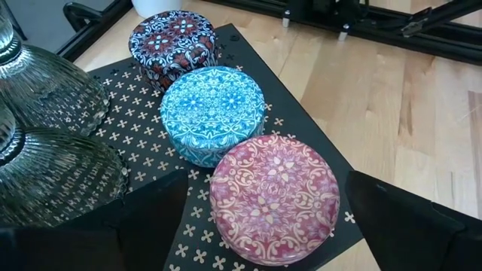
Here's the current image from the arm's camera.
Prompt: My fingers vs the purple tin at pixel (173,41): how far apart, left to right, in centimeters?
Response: 5.9 cm to the left, approximately.

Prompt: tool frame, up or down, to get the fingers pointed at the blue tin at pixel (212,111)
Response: You'd move up.

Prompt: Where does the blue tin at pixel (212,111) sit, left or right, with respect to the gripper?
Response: Left for the blue tin at pixel (212,111).

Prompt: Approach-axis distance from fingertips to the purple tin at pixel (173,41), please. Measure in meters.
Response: About 0.084 m along the axis.

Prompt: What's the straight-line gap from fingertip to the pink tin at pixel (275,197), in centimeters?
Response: 1.2 cm from the fingertips.

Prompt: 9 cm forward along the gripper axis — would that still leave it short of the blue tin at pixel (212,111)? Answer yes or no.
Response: no

